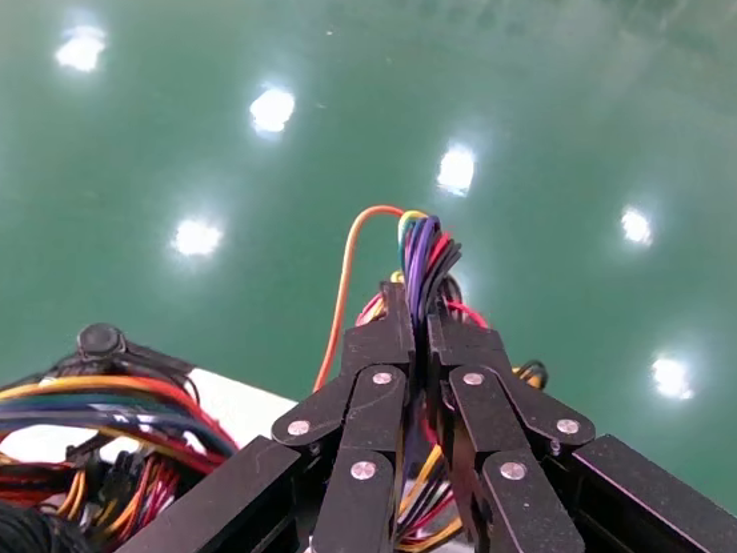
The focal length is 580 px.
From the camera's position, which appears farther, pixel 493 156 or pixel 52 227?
pixel 493 156

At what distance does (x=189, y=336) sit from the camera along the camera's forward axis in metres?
1.515

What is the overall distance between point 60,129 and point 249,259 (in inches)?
30.97

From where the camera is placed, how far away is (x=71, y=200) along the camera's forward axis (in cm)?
171.5

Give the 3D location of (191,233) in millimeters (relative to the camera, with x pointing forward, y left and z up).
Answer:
(1734, 524, 125)

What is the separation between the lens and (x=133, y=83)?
6.964 feet

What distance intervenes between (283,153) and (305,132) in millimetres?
163

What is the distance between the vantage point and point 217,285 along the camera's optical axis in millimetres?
1636

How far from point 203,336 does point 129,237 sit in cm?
39.4

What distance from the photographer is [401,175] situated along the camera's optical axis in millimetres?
2102

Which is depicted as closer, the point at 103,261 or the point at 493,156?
the point at 103,261

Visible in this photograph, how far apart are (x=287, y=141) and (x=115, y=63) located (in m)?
0.712

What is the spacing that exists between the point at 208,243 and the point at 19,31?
1214 millimetres

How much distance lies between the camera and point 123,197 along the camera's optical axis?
176.5 cm

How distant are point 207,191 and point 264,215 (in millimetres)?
199

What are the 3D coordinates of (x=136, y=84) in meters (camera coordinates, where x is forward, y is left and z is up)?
(2.125, 0.834, 0.690)

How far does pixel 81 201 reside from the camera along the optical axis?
67.75 inches

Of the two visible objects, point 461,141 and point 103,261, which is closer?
point 103,261

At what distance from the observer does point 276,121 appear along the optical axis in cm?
216.7

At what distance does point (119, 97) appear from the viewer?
6.741 ft

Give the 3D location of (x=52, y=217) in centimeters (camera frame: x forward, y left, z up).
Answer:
(165.8, 89.3, 16.5)
